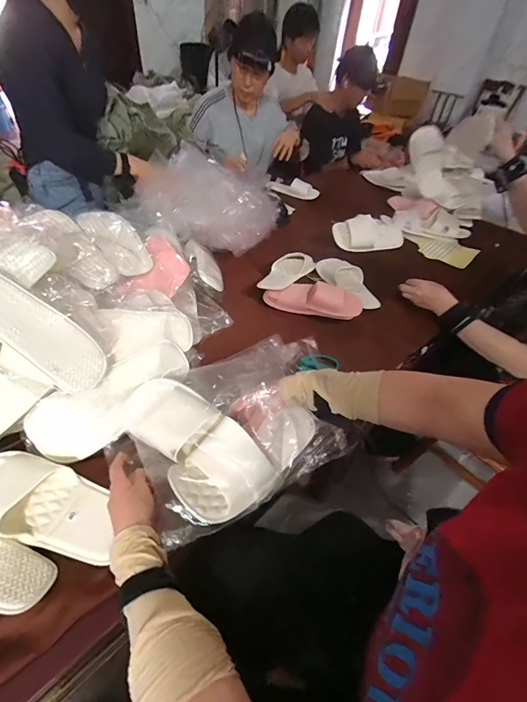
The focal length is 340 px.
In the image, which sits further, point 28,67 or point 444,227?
point 444,227

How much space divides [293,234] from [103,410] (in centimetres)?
93.1

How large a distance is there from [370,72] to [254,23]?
945 millimetres

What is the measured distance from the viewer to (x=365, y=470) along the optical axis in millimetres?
1345

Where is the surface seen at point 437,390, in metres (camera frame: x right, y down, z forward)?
(0.224, 0.052, 0.435)

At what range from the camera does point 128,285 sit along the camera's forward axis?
683 mm

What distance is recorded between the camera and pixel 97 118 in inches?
41.92

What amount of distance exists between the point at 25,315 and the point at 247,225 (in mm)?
740

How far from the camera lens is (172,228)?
2.752 feet

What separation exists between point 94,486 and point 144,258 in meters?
0.457

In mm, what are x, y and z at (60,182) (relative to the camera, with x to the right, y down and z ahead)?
(-633, -526, 1049)

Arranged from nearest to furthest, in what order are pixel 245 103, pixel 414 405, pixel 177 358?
1. pixel 414 405
2. pixel 177 358
3. pixel 245 103

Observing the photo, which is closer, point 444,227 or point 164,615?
point 164,615

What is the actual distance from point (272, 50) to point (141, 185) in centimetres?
66.4

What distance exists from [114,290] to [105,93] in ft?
2.780

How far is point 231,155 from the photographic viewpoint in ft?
4.639

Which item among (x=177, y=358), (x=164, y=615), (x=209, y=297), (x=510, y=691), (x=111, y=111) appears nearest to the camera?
(x=510, y=691)

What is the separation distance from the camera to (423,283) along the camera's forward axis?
34.70 inches

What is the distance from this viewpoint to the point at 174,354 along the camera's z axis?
0.639 metres

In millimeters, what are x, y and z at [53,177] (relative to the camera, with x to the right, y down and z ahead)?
(-650, -538, 1043)

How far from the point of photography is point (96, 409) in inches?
21.59

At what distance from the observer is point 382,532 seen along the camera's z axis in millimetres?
1207

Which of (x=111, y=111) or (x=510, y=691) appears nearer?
(x=510, y=691)
